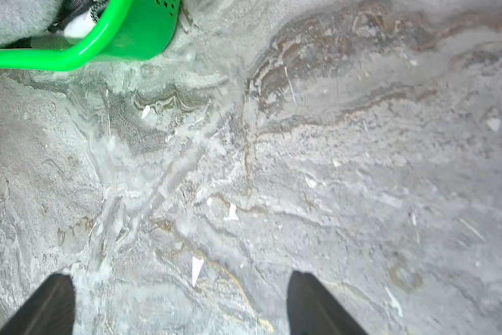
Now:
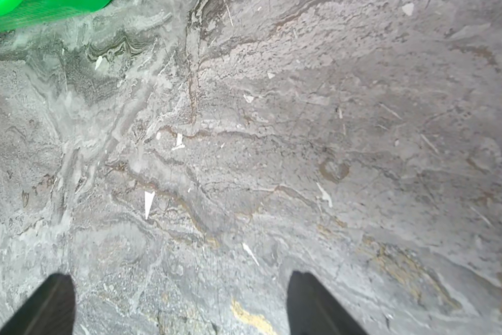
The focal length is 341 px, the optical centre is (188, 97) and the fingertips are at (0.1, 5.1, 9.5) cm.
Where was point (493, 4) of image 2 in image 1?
out of view
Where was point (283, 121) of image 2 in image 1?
[349, 214]
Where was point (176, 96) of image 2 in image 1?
[230, 164]
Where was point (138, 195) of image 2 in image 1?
[185, 259]
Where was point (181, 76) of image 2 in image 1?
[236, 144]
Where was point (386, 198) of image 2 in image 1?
[464, 320]
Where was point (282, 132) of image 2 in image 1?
[347, 225]
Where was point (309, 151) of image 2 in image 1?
[377, 251]
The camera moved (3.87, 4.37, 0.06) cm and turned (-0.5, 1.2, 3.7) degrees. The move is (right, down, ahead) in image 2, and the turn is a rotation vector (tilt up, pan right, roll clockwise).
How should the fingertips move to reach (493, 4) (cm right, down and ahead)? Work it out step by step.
Same point in image 1: out of view, so can't triangulate
Depth ≈ 15.6 cm
Right of the camera ≈ 14.0 cm
Down from the camera ≈ -4.0 cm
Offset = (right, down, depth) - fingertips = (14.0, -4.0, 15.6) - (0.1, 5.1, 9.5) = (13.9, -9.1, 6.1) cm
Between the fingers? no
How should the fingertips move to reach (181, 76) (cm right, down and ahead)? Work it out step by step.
Same point in image 1: (236, 144)
Lens distortion: small, but non-square pixels can throw off triangulation
Depth ≈ 26.1 cm
Right of the camera = (x - centre x) × depth / focal length = (181 - 188) × 26.1 / 341 = -0.5 cm
Down from the camera = (y - centre y) × depth / focal length = (76 - 97) × 26.1 / 341 = -1.6 cm
Offset = (right, down, depth) - fingertips = (-0.5, -1.6, 26.1) - (0.1, 5.1, 9.5) = (-0.6, -6.7, 16.6) cm
Between the fingers? no
